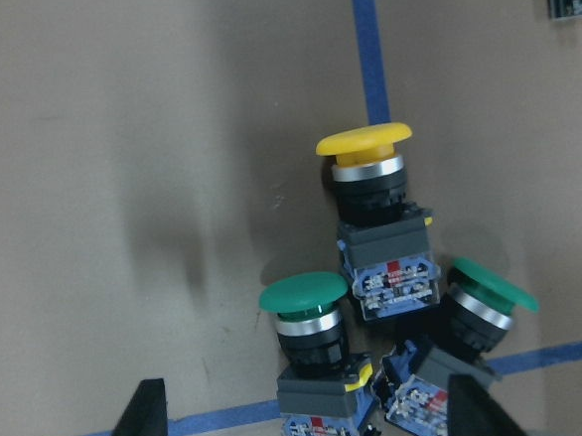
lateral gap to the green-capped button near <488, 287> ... right: 3.0in
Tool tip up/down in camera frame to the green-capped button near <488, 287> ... up
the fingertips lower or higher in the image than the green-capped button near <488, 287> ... lower
